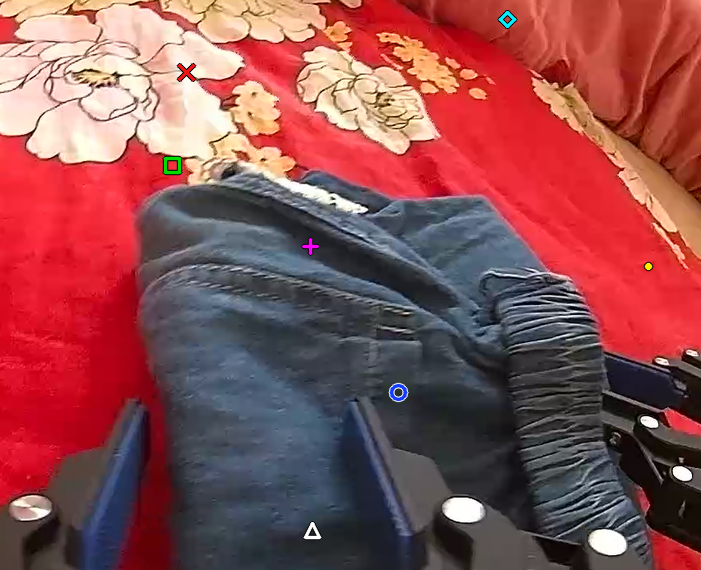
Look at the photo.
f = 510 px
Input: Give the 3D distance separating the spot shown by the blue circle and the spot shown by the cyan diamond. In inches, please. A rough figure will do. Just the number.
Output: 21
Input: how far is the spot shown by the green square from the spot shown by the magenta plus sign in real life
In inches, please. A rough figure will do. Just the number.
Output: 4
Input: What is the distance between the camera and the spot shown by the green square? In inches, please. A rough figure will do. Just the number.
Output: 8
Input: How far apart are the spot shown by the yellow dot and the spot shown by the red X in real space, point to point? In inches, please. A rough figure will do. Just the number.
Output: 15
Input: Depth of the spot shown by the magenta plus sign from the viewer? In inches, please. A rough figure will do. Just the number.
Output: 6
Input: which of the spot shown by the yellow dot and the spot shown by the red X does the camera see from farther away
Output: spot shown by the yellow dot
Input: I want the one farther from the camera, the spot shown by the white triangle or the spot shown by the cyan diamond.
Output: spot shown by the cyan diamond
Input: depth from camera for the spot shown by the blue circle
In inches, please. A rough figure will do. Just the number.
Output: 5
